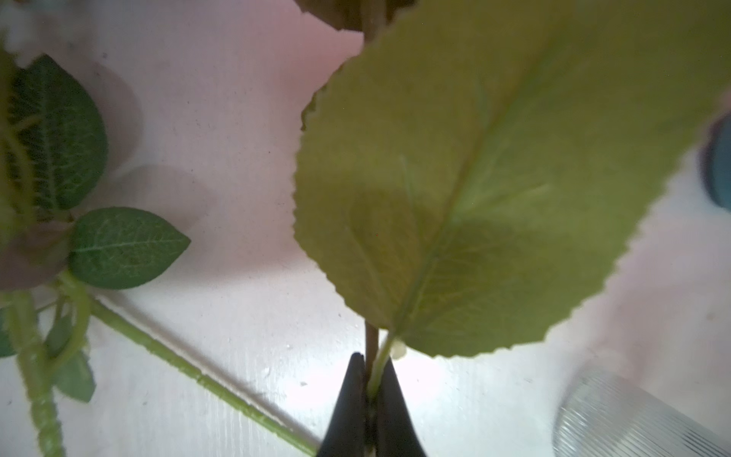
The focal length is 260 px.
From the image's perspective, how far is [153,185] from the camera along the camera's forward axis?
0.385 ft

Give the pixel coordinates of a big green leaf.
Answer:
(494, 178)

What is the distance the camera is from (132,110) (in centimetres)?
11.4

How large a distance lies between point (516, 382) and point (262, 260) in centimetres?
19.5

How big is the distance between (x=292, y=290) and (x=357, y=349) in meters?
0.051

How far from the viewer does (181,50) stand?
0.117 m

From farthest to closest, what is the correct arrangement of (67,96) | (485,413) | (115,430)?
(485,413) > (115,430) > (67,96)

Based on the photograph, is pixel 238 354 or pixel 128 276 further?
pixel 238 354

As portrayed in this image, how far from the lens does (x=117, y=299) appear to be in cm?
11.7

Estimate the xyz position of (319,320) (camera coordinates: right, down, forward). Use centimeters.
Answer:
(-2.7, 5.0, 14.3)

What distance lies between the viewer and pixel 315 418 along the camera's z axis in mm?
147

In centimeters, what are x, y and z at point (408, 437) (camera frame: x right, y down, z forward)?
(0.9, 4.6, 6.0)

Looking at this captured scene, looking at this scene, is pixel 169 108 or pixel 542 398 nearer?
pixel 169 108

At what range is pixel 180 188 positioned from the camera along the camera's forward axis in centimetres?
12.0

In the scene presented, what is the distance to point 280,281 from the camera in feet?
0.446

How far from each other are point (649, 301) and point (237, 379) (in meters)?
0.327

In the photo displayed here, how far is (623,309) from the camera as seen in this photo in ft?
0.705

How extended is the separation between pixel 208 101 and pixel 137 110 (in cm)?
2.9
